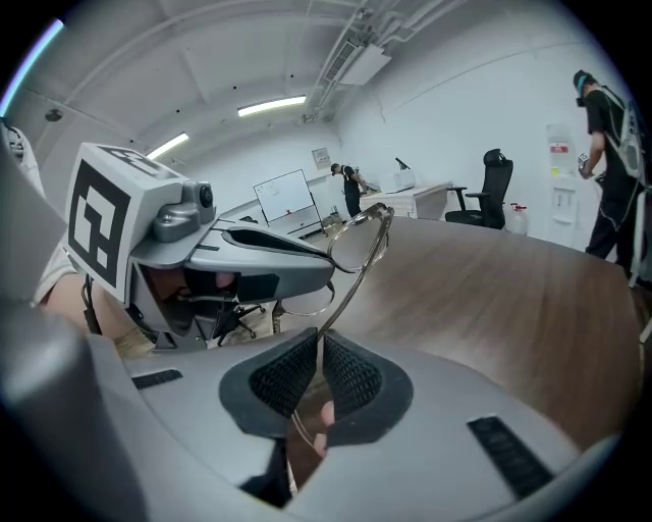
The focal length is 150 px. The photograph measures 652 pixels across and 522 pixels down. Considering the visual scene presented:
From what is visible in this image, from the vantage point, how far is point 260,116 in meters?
2.62

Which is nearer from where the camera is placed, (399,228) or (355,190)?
(399,228)

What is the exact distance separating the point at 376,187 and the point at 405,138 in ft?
4.24

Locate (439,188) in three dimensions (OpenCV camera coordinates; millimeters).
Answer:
(1565, -891, 1655)

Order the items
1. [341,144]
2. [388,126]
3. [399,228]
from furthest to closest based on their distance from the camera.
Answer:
[341,144], [388,126], [399,228]

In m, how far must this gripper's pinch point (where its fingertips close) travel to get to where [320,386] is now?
0.19

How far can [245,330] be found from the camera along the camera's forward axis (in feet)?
5.46

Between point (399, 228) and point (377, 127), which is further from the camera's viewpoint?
point (377, 127)

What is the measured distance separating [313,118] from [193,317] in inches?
183.08

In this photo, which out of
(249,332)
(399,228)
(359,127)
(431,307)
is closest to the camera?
(431,307)

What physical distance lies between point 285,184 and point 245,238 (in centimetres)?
364.4

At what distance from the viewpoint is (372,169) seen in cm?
313.9

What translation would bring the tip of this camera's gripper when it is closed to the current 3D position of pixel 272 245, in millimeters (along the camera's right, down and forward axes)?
(-37, -62, 28)

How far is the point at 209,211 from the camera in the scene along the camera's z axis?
0.11m

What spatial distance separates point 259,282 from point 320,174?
14.321ft

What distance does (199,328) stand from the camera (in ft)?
0.32

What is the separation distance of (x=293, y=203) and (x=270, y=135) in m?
1.94

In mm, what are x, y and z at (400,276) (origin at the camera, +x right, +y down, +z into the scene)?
(213, 58, 386)

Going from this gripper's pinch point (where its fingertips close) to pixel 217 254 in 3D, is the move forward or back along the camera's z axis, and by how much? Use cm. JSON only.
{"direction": "back", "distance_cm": 2.2}

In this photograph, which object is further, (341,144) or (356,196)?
(341,144)

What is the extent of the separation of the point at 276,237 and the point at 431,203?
2.39m

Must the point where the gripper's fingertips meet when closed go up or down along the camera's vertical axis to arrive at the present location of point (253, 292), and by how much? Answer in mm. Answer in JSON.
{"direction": "up", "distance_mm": 29}

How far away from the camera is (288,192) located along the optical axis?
3.38 meters

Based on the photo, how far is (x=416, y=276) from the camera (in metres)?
0.36

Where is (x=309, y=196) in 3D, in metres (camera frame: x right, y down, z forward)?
(-0.293, -1.398, 3.507)

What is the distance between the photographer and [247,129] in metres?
2.71

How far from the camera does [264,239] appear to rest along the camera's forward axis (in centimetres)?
13.3
